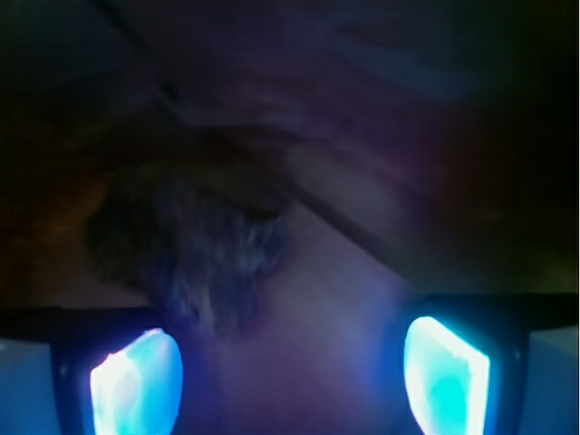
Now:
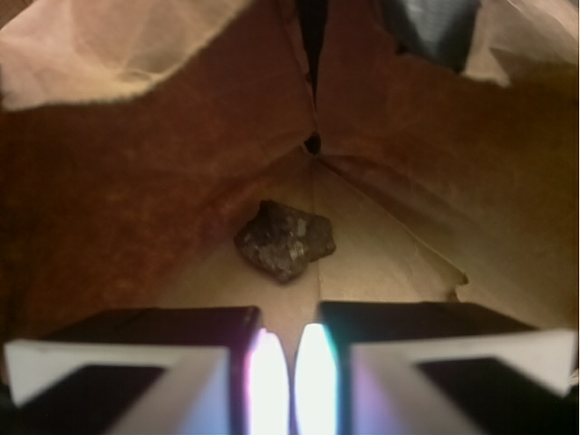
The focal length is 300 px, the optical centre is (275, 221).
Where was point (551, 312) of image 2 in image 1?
out of view
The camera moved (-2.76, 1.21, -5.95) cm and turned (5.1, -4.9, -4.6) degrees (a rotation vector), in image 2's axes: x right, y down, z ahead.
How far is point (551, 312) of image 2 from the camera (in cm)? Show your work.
Same point in image 1: out of view, so can't triangulate
Depth by eye ≈ 10.9 cm
